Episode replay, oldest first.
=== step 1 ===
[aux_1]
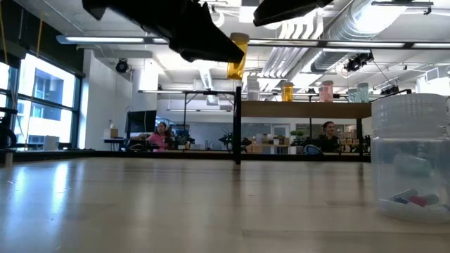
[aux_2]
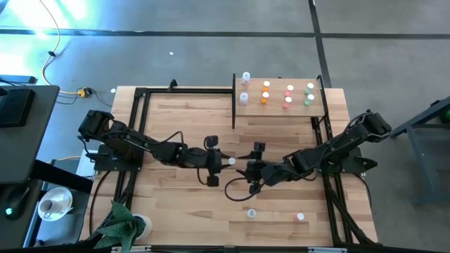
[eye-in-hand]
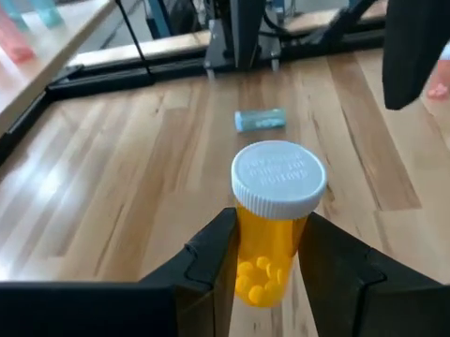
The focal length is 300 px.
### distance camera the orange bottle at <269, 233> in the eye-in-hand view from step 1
~0.089 metres

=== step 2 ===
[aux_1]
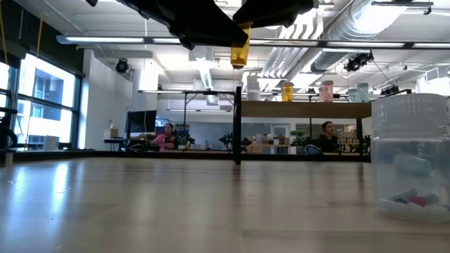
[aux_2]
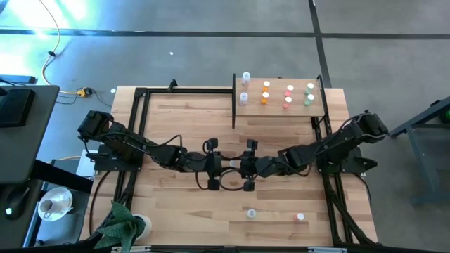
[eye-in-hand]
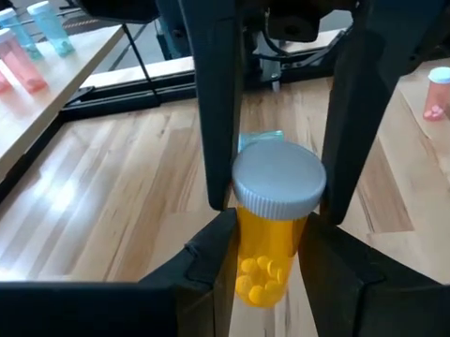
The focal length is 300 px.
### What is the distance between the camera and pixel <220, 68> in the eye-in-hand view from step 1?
~0.507 metres

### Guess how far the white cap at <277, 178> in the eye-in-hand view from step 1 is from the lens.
~0.083 metres

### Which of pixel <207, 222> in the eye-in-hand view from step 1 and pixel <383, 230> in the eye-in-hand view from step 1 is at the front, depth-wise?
Pixel <383, 230> in the eye-in-hand view from step 1

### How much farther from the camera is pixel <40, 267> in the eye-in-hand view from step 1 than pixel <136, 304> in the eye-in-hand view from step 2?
0.296 metres

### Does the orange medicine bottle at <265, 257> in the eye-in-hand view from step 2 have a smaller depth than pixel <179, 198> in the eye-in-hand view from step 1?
Yes

